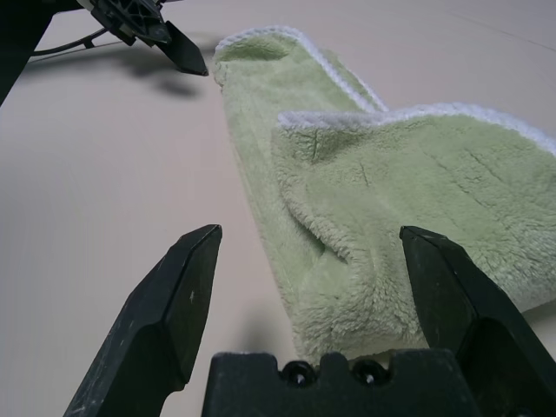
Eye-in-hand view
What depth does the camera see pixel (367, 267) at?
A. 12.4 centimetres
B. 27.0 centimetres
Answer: A
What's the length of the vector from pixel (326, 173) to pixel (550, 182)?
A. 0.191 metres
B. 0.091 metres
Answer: B
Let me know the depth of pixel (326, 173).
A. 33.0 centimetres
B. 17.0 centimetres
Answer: B
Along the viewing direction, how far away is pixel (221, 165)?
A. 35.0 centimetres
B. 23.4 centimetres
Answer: B
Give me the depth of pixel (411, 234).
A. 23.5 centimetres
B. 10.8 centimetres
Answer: B
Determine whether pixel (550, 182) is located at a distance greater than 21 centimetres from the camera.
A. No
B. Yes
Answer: A
